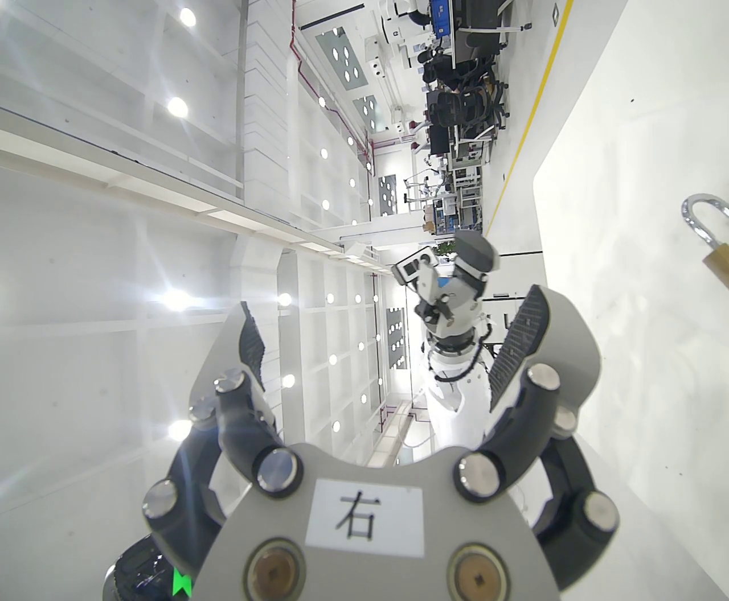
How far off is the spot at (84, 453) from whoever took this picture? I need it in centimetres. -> It's about 211.9 centimetres away.
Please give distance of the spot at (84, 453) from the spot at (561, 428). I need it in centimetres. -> ~358.6 centimetres
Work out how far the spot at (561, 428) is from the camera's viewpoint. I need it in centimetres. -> I'd say 8.4 centimetres.
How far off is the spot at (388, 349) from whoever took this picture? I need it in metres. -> The camera is 8.260 metres from the spot at (388, 349).
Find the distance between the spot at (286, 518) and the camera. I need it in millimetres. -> Close to 63 millimetres.
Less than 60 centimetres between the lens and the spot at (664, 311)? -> yes
